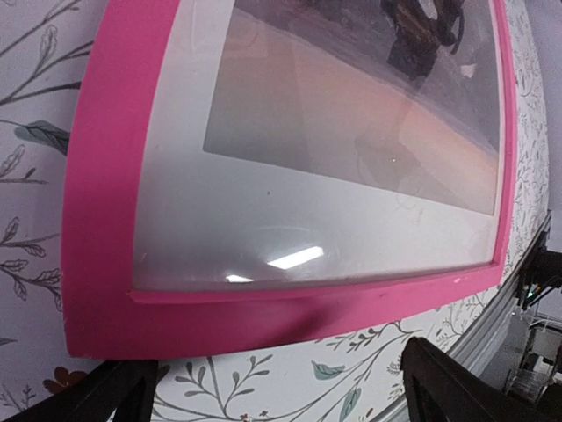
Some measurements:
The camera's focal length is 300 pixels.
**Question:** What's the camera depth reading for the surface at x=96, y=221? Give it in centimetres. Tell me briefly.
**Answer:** The camera is 7.3 centimeters from the surface at x=96, y=221.

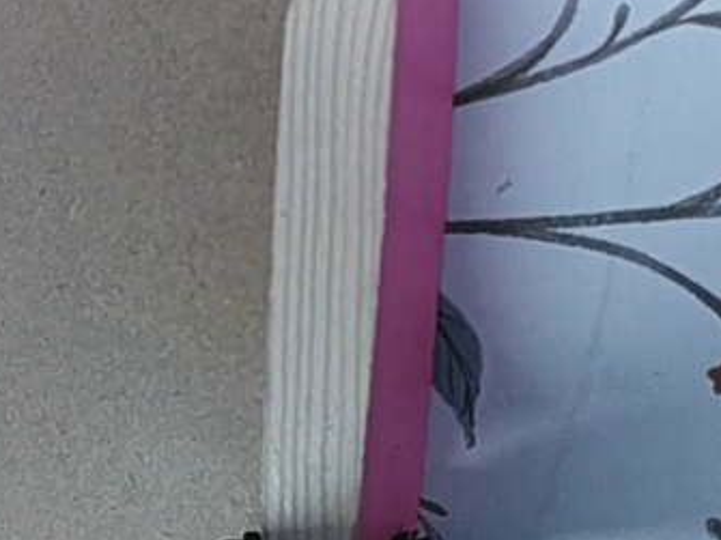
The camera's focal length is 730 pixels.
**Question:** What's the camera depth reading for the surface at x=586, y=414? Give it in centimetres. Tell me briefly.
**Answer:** The camera is 9.0 centimeters from the surface at x=586, y=414.

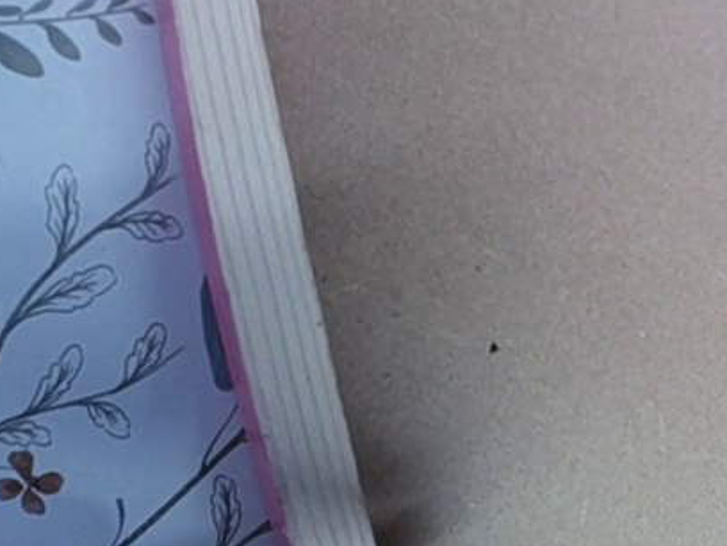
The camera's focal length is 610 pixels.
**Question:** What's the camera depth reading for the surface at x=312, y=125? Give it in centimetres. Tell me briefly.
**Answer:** The camera is 10.1 centimeters from the surface at x=312, y=125.

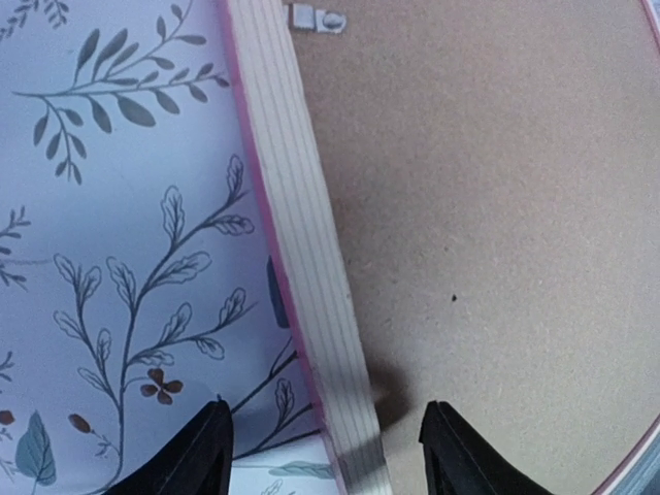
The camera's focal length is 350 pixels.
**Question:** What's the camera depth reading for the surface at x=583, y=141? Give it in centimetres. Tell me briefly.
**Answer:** The camera is 13.6 centimeters from the surface at x=583, y=141.

